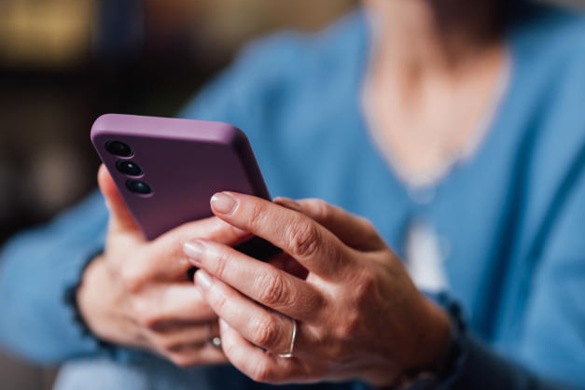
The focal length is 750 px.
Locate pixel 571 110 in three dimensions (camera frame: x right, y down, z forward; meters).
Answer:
(0.28, -0.09, 0.75)

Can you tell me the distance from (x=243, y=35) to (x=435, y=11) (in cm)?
112

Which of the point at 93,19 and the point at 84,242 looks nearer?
the point at 84,242

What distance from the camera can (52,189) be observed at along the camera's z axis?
5.96ft

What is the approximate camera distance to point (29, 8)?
184 centimetres

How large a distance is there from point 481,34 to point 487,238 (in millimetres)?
254

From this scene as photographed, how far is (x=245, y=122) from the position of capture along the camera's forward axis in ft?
3.15

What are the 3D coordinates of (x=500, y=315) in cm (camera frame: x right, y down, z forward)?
(22, 13, 80)

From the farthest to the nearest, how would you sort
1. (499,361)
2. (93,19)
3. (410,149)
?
(93,19), (410,149), (499,361)

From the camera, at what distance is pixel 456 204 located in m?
0.80

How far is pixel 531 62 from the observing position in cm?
82

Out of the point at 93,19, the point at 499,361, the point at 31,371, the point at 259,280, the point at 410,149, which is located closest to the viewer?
the point at 259,280

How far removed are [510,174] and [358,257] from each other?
38cm

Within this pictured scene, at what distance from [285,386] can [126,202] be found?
1.05ft

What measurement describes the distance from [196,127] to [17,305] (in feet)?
1.37

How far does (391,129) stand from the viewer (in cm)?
89

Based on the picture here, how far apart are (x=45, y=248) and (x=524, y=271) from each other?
0.49 metres

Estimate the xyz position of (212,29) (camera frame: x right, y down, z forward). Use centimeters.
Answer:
(-20, -42, 192)

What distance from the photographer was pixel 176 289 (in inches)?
20.5

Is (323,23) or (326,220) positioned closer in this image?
(326,220)

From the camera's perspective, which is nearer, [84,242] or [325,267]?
[325,267]

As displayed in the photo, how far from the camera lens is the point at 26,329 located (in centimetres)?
73

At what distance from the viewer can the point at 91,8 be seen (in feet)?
6.05
